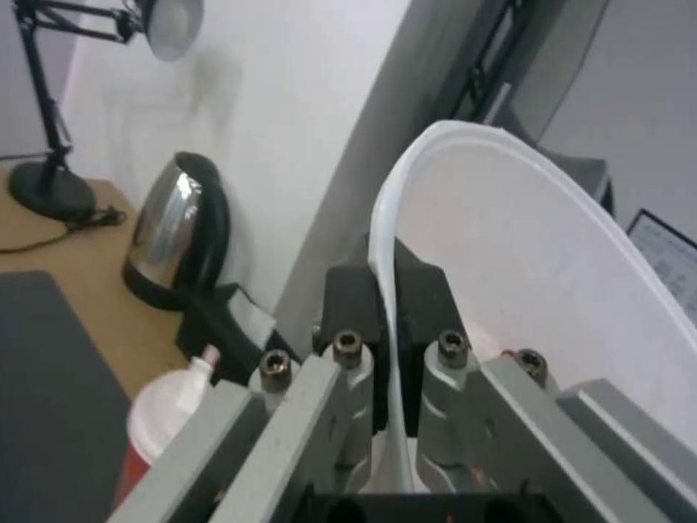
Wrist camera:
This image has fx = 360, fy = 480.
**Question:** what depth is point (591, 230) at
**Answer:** roughly 0.204 m

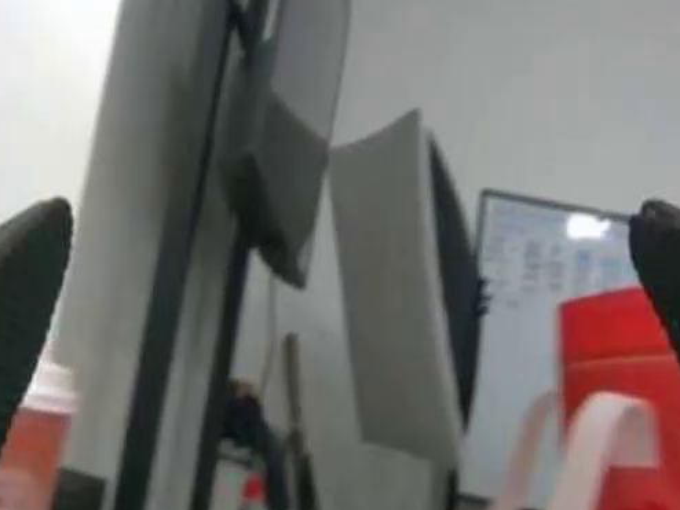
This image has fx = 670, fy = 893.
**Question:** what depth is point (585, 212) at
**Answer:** roughly 2.589 m

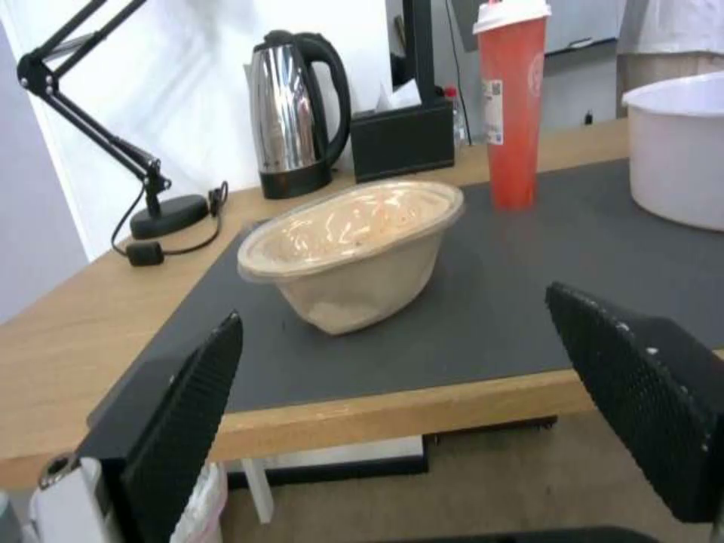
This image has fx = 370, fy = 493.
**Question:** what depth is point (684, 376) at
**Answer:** roughly 0.074 m

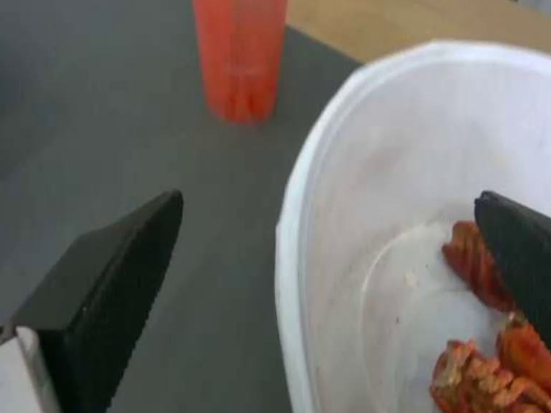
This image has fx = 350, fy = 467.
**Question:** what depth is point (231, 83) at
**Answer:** roughly 0.243 m

